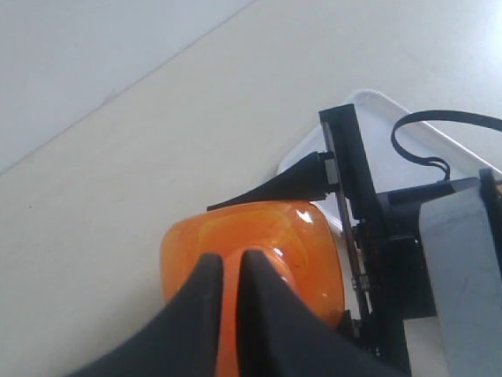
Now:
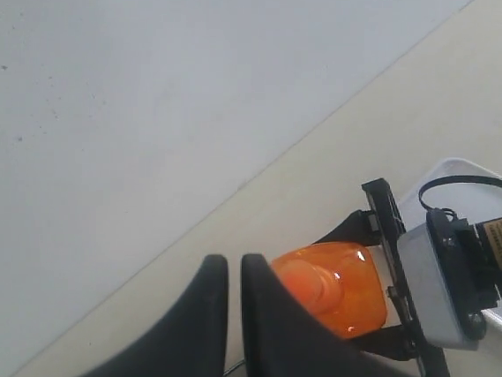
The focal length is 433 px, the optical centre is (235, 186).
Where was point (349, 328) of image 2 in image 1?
hidden
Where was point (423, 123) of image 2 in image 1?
[334, 43]
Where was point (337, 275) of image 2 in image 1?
[278, 257]
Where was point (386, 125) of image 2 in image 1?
[294, 41]
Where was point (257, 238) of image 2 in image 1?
[130, 174]
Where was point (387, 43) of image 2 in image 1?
out of view
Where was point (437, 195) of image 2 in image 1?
hidden
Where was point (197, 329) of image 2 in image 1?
on the gripper
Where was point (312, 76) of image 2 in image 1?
out of view
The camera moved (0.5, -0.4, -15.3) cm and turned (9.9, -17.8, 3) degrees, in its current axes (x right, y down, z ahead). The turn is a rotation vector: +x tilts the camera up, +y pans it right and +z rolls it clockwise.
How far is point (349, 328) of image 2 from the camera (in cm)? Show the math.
Match in image 1: hidden, so can't triangulate
Depth by eye ≈ 32.6 cm
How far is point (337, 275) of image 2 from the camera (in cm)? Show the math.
Match in image 1: (278, 257)
Lens distortion: small
With the camera's turn undone = (278, 257) rotated by (-9.9, 17.8, -3) degrees = (436, 341)
Disparity in x = 436 - 337 = 99 px
Pixels from centre = 436 - 235 = 201 px
Depth = (focal length · move right - pixels from centre · move ahead) / disparity = (433 · 0.5 - 201 · (-15.3)) / 99 = (216.5 - (-3075.3)) / 99 = 3291.8 / 99 = 33.3 cm
